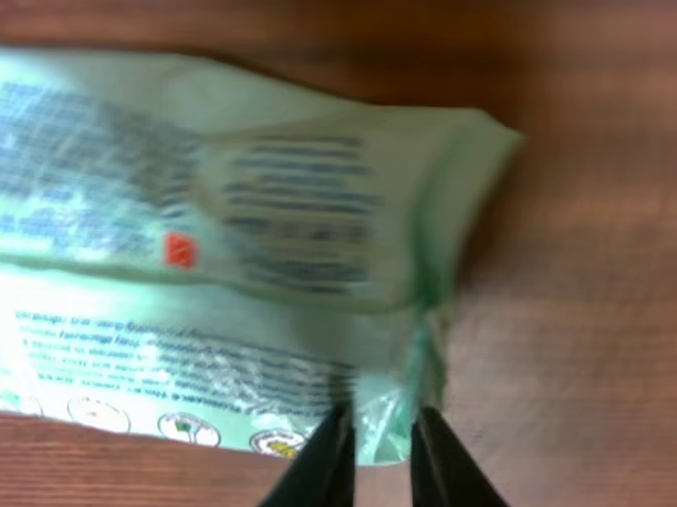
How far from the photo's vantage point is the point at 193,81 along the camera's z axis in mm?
89

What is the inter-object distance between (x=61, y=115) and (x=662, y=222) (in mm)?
113

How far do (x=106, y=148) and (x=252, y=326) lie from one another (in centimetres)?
4.2

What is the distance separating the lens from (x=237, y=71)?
0.09 m

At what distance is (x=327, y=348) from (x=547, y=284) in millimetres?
47

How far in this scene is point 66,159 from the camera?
9.4cm

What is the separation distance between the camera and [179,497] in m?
0.15

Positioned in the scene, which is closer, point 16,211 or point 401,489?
point 16,211

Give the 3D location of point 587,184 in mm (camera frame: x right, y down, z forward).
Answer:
(47, -13, 89)

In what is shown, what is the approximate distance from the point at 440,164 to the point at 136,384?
0.07 meters

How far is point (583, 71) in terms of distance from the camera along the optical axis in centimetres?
8.1

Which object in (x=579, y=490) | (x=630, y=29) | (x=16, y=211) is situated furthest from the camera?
(x=579, y=490)

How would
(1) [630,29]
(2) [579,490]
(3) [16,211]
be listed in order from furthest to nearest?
1. (2) [579,490]
2. (3) [16,211]
3. (1) [630,29]

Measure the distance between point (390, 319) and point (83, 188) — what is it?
6.2 centimetres

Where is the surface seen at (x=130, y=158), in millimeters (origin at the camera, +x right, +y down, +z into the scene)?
(-37, -17, 93)

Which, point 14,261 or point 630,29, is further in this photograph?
point 14,261

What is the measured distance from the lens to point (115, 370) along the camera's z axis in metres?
0.10

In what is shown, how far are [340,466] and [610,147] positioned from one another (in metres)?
0.07

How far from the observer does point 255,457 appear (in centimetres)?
13.4

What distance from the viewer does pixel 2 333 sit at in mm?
106

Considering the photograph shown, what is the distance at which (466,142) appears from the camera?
0.09 meters

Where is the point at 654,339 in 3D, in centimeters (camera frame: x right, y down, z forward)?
(6.9, 1.9, 10.2)

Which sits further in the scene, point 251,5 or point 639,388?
point 639,388
